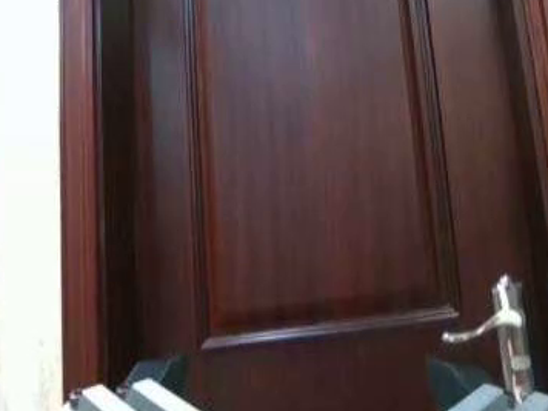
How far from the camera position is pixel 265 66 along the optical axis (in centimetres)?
95.1

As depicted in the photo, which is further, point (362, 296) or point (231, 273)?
point (231, 273)

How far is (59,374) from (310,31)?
25.30 inches

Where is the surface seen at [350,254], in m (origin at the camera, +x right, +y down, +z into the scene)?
(0.131, 0.063, 0.861)

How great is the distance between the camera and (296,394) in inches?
33.78

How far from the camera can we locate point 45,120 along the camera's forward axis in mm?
965

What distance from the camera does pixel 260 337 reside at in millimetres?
888

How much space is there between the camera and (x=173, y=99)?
99.8 centimetres

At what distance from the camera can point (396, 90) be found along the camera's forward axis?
0.871m

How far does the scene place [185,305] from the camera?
935 mm

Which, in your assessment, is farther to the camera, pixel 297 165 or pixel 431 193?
pixel 297 165

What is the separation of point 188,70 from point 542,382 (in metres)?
0.740

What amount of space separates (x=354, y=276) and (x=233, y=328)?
23.0 centimetres

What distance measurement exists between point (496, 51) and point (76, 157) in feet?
2.436

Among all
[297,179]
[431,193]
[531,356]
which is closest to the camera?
[531,356]

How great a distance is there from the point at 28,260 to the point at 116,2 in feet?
1.358

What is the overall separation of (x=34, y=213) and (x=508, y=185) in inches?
32.91

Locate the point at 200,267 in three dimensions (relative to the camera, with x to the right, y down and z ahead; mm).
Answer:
(-135, 85, 936)

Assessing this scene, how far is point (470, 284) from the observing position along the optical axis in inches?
31.31

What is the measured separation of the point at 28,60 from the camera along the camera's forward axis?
995mm

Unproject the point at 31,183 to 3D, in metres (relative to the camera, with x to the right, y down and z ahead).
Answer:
(-0.458, -0.031, 0.953)

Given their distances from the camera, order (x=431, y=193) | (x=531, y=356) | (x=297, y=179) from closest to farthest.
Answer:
(x=531, y=356) → (x=431, y=193) → (x=297, y=179)

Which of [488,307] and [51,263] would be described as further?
[51,263]
